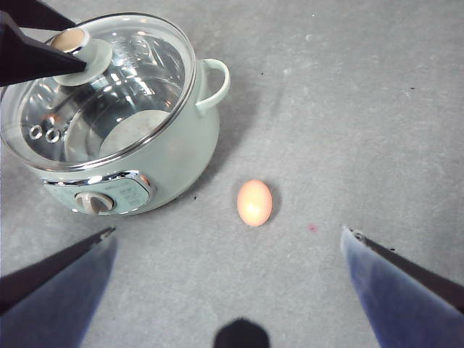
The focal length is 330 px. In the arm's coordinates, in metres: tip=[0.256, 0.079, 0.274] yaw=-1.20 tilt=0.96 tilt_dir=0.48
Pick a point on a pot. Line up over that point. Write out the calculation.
Pot: at (146, 155)
Spot straight below the gripper: (269, 329)
Offset right in the image ≈ -0.116 m
Offset up in the image ≈ 0.148 m
Image right, in the arm's axes = (cos(yaw), sin(yaw)) = (cos(-1.20), sin(-1.20)) = (0.362, -0.932)
Image up, in the arm's axes = (-sin(yaw), cos(yaw)) = (0.932, 0.362)
Move = offset right × image right + offset up × image up = -0.116 × (0.362, -0.932) + 0.148 × (0.932, 0.362) = (0.096, 0.162) m
Goal = tip + move = (0.256, 0.079) + (0.096, 0.162) = (0.352, 0.241) m
Length of the move = √(0.096² + 0.162²) = 0.188 m
Lined up already (within 0.02 m)? 0.188 ≥ 0.02, so no
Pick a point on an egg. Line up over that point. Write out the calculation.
Egg: at (254, 202)
Spot straight below the gripper: (269, 329)
Offset right in the image ≈ -0.011 m
Offset up in the image ≈ 0.130 m
Image right, in the arm's axes = (cos(yaw), sin(yaw)) = (cos(-1.20), sin(-1.20)) = (0.362, -0.932)
Image up, in the arm's axes = (-sin(yaw), cos(yaw)) = (0.932, 0.362)
Move = offset right × image right + offset up × image up = -0.011 × (0.362, -0.932) + 0.130 × (0.932, 0.362) = (0.117, 0.057) m
Goal = tip + move = (0.256, 0.079) + (0.117, 0.057) = (0.373, 0.136) m
Length of the move = √(0.117² + 0.057²) = 0.130 m
Lined up already (within 0.02 m)? 0.130 ≥ 0.02, so no
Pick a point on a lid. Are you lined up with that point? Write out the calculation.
Lid: at (102, 87)
Spot straight below the gripper: (269, 329)
Offset right in the image ≈ -0.212 m
Offset up in the image ≈ 0.293 m
Image right, in the arm's axes = (cos(yaw), sin(yaw)) = (cos(-1.20), sin(-1.20)) = (0.362, -0.932)
Image up, in the arm's axes = (-sin(yaw), cos(yaw)) = (0.932, 0.362)
Move = offset right × image right + offset up × image up = -0.212 × (0.362, -0.932) + 0.293 × (0.932, 0.362) = (0.196, 0.304) m
Goal = tip + move = (0.256, 0.079) + (0.196, 0.304) = (0.452, 0.383) m
Length of the move = √(0.196² + 0.304²) = 0.362 m
Lined up (within 0.02 m)? 0.362 ≥ 0.02, so no
